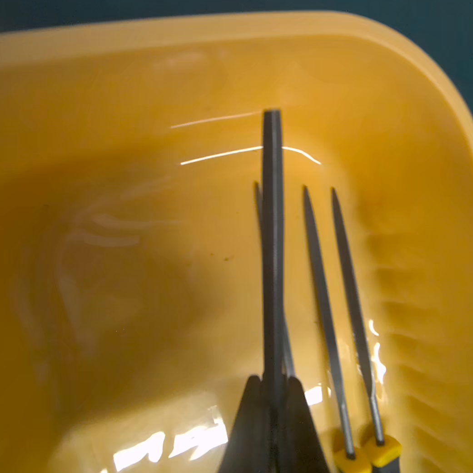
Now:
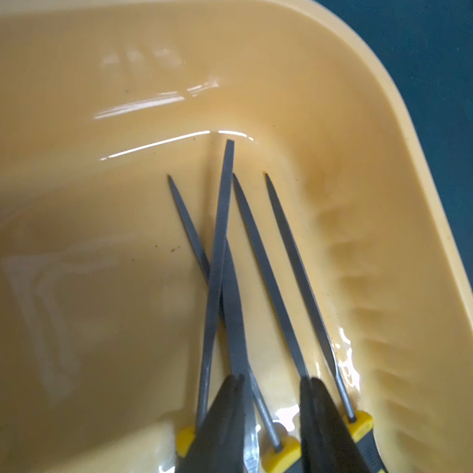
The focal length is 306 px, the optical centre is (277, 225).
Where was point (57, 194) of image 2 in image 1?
[127, 195]
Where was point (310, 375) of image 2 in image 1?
[345, 392]
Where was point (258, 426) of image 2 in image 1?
hidden
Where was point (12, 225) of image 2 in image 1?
[86, 222]
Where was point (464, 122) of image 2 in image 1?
out of view
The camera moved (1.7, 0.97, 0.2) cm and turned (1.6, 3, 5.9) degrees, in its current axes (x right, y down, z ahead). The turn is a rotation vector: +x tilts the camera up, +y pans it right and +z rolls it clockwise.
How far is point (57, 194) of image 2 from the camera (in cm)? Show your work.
Match in image 1: (127, 195)
Lens distortion: small
Without the rotation = (127, 195) rotated by (-1.6, -3, -5.9) degrees = (105, 220)
Parallax in x = 105 - 57 = 48 px
Pixels from centre = 105 - 277 = -172 px
Depth = (focal length × move right - pixels from centre × move ahead) / parallax = (306 × 1.7 - (-172) × 0.2) / 48 = (520.2 - (-34.4)) / 48 = 554.6 / 48 = 11.6 cm
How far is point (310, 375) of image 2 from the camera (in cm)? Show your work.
Match in image 1: (345, 392)
Lens distortion: small, but non-square pixels can throw off triangulation
Depth by eye ≈ 14.2 cm
